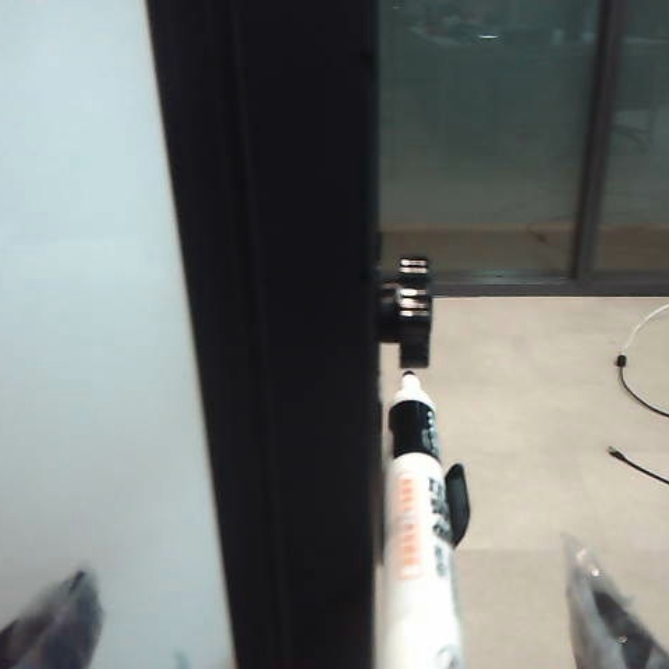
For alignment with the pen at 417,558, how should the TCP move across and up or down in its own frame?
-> Right 1.4 cm, down 2.2 cm.
